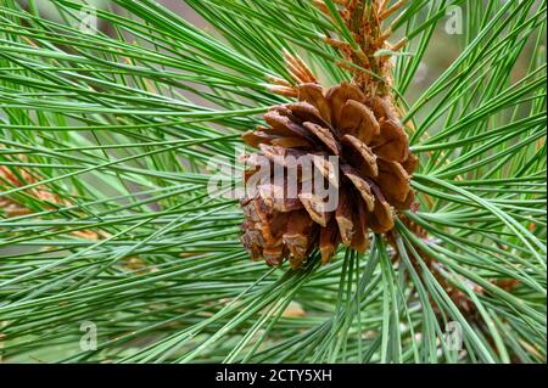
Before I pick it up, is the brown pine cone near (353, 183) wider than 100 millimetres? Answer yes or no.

No.

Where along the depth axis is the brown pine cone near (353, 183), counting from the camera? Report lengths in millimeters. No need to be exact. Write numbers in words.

Four hundred eighty-three millimetres.

